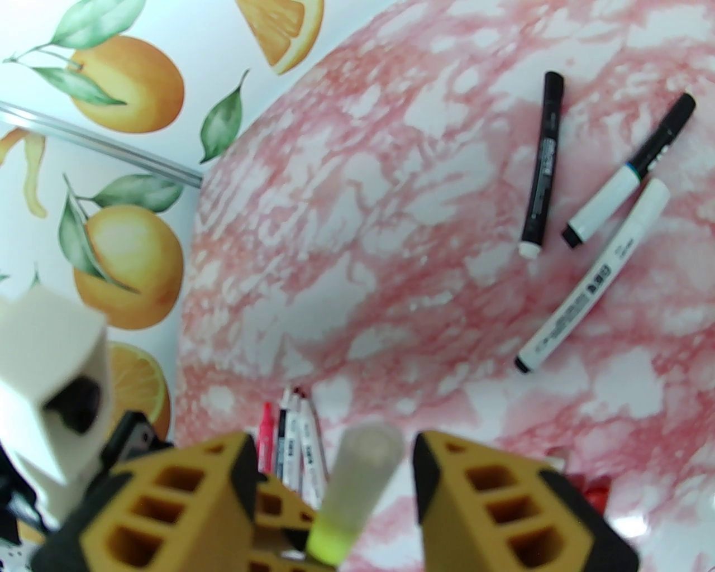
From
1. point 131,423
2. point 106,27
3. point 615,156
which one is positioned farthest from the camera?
point 106,27

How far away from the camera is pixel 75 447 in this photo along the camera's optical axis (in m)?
0.074

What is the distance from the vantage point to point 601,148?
7.31 inches

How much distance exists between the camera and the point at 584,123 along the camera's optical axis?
0.197 meters

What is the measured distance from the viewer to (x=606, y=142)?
0.182m

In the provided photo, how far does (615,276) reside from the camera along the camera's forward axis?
16.8 cm

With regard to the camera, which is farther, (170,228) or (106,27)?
(170,228)

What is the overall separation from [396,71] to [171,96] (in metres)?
0.468

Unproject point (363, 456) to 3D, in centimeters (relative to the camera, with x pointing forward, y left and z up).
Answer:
(7.5, -0.6, -4.1)

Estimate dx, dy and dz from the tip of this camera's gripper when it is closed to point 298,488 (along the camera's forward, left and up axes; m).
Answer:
(0.220, 0.039, -0.161)

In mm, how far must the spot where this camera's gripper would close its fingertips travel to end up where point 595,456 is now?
166

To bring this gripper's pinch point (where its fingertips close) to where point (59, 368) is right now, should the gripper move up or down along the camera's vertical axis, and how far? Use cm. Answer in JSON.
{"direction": "up", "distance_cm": 2.5}

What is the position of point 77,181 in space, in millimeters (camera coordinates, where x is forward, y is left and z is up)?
(653, 571, 194)

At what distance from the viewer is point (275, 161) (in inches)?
20.69

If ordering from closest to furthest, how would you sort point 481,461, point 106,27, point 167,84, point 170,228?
point 481,461 < point 106,27 < point 167,84 < point 170,228

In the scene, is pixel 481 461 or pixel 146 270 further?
pixel 146 270

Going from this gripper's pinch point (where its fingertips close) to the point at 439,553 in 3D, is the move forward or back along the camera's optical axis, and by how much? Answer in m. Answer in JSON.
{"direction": "back", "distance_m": 0.028}

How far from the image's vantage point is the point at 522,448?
0.185m

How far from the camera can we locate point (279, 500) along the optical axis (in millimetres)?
122

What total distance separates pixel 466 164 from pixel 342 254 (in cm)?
14.5

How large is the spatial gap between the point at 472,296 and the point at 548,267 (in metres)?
0.058

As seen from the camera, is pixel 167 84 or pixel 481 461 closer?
pixel 481 461

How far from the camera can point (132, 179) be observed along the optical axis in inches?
29.62

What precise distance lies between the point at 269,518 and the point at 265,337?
32.1cm

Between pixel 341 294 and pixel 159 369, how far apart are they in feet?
1.801

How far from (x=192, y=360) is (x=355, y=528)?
0.563 metres

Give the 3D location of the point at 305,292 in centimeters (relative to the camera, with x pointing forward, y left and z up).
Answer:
(38.9, 3.2, -2.4)
